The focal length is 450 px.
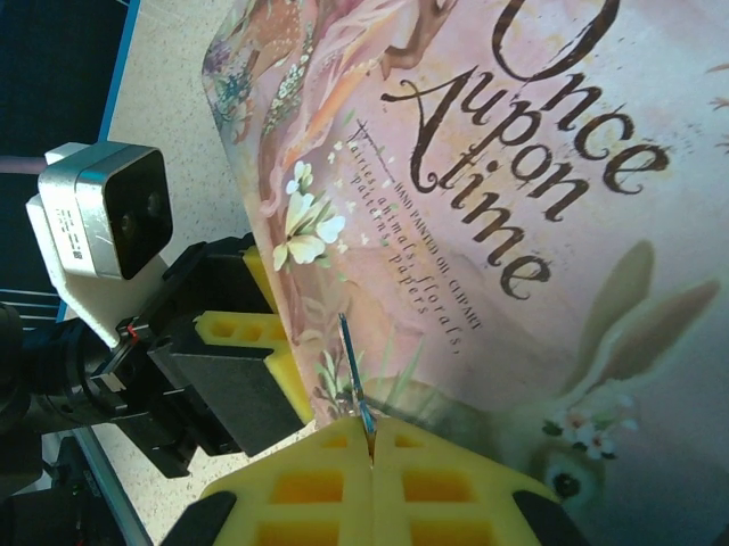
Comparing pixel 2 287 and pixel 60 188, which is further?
pixel 2 287

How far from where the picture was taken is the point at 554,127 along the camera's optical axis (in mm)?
93

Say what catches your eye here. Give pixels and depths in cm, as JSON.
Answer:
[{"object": "key", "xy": [353, 370], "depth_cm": 12.1}]

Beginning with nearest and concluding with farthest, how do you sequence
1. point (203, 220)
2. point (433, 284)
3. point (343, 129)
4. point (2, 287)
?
point (433, 284), point (343, 129), point (203, 220), point (2, 287)

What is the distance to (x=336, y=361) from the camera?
0.420ft

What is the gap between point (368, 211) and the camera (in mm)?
132

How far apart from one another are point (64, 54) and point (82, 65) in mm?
23

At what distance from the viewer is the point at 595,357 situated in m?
0.08

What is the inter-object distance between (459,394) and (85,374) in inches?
6.66

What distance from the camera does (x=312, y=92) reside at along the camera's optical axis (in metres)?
0.15

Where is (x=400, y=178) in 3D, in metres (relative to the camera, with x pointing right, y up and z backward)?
(0.009, 0.028, -0.124)

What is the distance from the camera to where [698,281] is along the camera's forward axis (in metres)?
0.07

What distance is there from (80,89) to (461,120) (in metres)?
0.69

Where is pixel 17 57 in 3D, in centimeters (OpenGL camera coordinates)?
(-44.0, 27.9, -55.8)

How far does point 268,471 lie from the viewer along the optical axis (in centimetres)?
7.0

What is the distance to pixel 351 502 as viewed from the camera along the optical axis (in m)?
0.06

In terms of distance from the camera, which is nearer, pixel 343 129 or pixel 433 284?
pixel 433 284

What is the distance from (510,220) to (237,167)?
0.13 m
